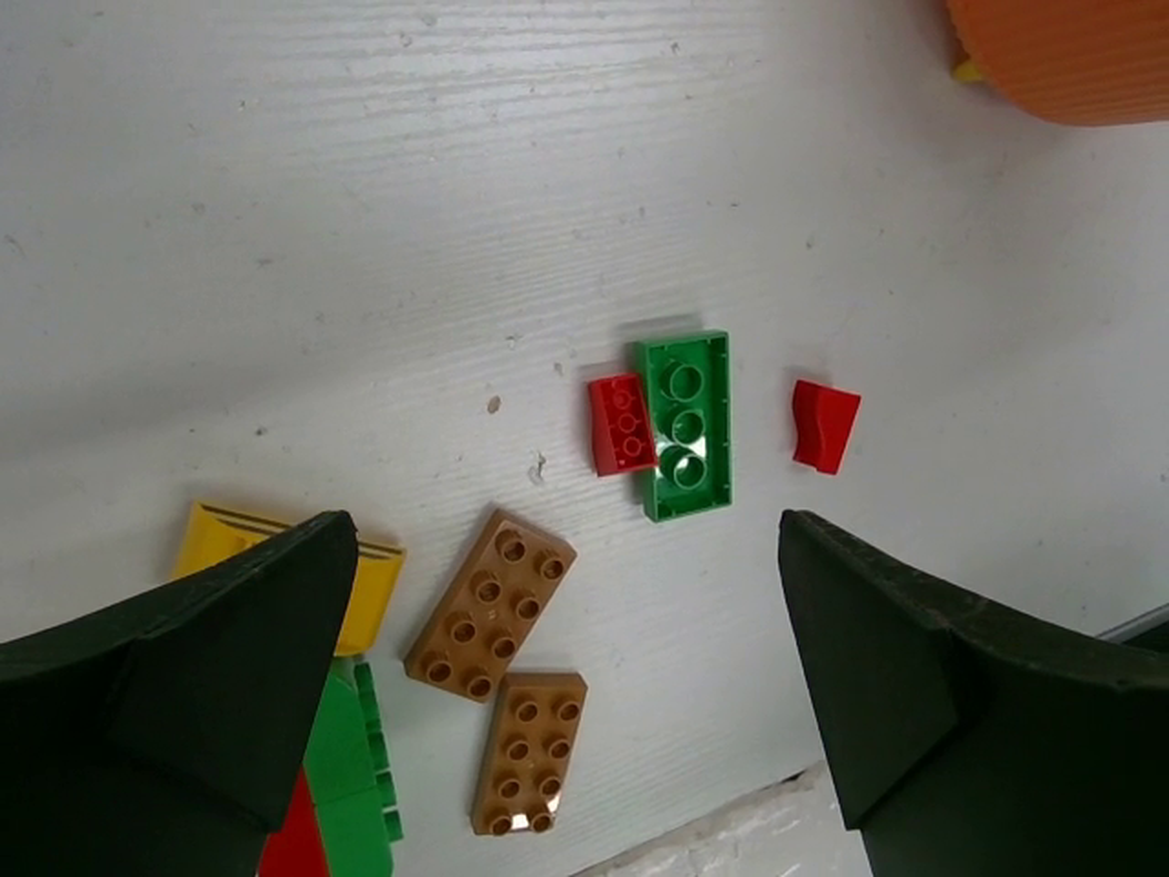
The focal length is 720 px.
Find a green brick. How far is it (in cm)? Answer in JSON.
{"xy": [684, 369], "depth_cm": 24.7}
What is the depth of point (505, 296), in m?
0.225
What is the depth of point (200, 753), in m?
0.093
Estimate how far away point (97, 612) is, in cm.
9.3
